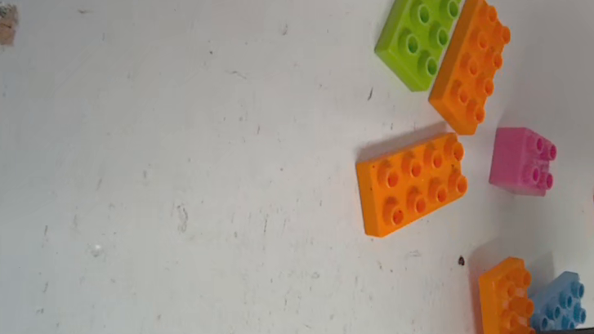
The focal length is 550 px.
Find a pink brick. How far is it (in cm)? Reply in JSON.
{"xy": [521, 150], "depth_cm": 30.8}
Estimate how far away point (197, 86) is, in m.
0.19
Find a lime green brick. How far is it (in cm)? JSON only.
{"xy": [423, 15], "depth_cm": 26.1}
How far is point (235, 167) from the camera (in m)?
0.20
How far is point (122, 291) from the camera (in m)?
0.18
